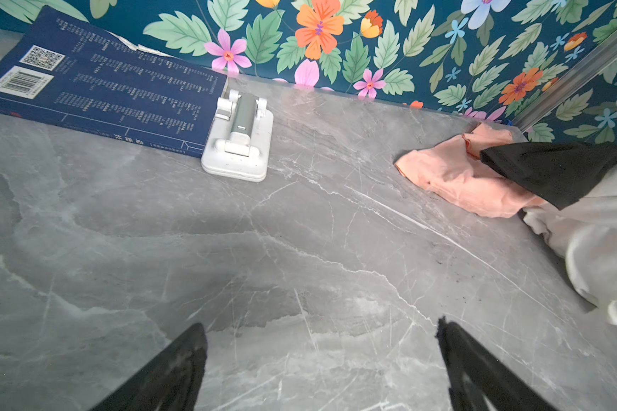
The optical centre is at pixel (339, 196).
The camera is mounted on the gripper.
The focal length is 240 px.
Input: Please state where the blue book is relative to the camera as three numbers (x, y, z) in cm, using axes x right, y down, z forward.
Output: -25.2, -11.5, 24.0
